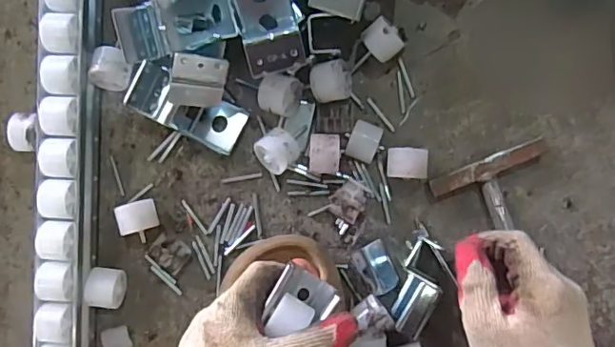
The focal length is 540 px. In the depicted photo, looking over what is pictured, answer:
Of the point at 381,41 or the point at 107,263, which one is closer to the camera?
the point at 381,41

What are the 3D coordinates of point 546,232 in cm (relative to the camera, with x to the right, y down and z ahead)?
(21.5, 5.3, 48.3)

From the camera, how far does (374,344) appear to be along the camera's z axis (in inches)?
18.33

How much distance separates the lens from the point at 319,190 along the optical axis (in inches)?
19.28

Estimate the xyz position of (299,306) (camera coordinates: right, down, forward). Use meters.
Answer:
(-0.006, 0.093, 0.378)

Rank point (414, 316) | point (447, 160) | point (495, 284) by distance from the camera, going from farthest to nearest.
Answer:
point (447, 160)
point (414, 316)
point (495, 284)

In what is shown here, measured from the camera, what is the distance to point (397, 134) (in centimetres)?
48.8

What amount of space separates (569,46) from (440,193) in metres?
0.177

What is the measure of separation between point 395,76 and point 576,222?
0.681ft

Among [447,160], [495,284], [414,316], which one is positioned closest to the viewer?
[495,284]

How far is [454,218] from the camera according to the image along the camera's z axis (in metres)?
0.487

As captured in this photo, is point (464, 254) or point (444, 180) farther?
point (444, 180)

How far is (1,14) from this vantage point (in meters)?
0.502

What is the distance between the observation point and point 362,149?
474 millimetres

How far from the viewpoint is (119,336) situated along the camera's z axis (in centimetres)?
50.3

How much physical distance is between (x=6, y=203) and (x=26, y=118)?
9.0cm

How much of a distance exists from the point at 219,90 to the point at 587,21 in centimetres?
33.0

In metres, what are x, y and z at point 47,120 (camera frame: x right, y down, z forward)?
(-0.224, -0.045, 0.463)

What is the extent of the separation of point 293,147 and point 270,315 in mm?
149

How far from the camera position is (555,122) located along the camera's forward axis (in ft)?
1.578

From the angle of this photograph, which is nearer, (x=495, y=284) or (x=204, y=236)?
(x=495, y=284)

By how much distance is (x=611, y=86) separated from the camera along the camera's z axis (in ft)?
1.570

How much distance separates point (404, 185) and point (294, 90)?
0.131 m
